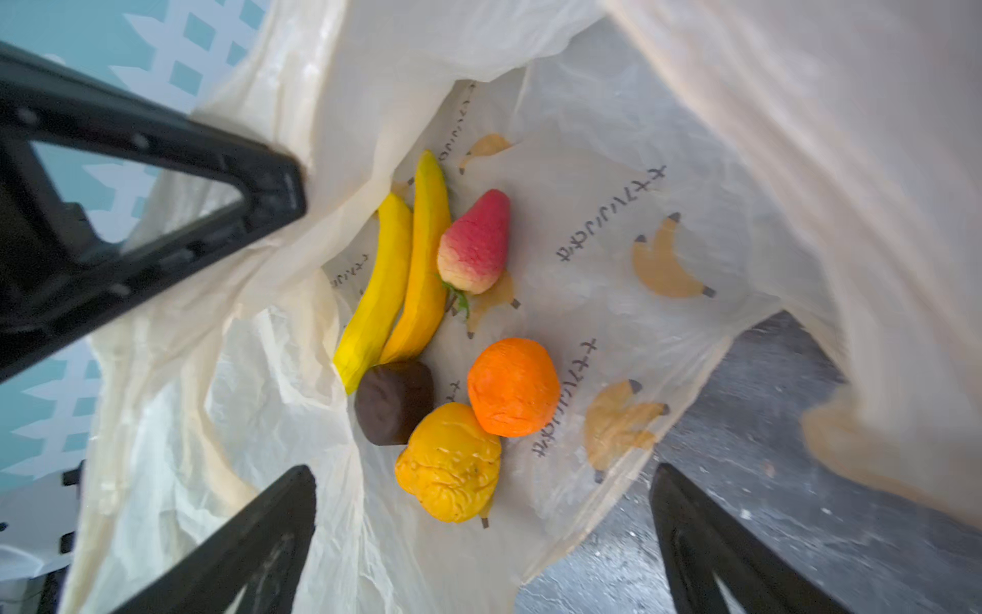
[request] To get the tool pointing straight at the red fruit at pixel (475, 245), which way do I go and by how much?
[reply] The move is 0.7 cm to the left and 1.5 cm up.
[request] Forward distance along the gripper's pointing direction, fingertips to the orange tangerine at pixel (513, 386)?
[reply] 10.3 cm more.
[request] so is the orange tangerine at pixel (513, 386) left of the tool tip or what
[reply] Nope.
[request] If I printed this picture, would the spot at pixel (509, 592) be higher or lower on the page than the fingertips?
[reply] In the picture, the spot at pixel (509, 592) appears lower than the fingertips.
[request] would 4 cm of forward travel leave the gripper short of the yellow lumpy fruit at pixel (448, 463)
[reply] Yep.
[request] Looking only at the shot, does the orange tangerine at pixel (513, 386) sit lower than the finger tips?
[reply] Nope.
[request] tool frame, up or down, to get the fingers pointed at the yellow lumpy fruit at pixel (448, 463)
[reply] In the gripper's own frame, pointing straight at the yellow lumpy fruit at pixel (448, 463) requires the gripper to move down.
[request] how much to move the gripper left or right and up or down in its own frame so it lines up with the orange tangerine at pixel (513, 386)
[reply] The alignment correction needed for the orange tangerine at pixel (513, 386) in the gripper frame is 1.7 cm to the right and 5.1 cm down.
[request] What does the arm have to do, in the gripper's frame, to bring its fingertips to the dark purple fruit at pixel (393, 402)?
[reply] The hand-frame displacement from the fingertips to the dark purple fruit at pixel (393, 402) is 6.6 cm to the left, 8.6 cm down and 12.8 cm forward.
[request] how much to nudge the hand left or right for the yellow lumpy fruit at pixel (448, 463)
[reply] Maybe 2.2 cm to the left.
